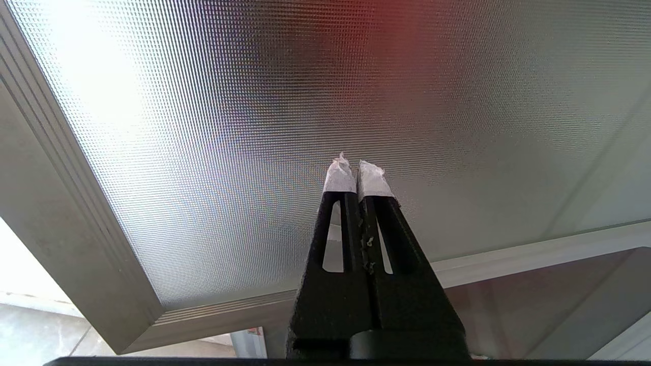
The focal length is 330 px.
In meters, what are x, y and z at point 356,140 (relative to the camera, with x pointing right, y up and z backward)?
(0.033, 0.048, -0.362)

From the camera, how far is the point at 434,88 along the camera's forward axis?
33.3 centimetres

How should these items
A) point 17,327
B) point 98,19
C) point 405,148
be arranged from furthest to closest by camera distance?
1. point 17,327
2. point 405,148
3. point 98,19

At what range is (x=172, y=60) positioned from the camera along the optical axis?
11.46 inches

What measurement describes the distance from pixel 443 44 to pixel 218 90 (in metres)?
0.218

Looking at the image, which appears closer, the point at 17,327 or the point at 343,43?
the point at 343,43

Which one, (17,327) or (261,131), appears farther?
(17,327)

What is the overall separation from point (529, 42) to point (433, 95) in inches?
3.87

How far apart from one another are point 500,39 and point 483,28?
2.2 cm

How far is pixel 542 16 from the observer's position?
0.299 meters

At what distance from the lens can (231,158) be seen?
36.2cm

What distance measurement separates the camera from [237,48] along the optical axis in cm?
29.2

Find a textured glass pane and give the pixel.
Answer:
(305, 101)

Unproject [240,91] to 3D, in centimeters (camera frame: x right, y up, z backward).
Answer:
(-8.4, 8.9, -31.6)

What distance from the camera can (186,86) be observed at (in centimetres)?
30.5

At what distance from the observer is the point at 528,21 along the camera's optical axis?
30.0 centimetres

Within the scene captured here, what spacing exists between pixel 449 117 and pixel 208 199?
293 millimetres

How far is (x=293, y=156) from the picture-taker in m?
0.368
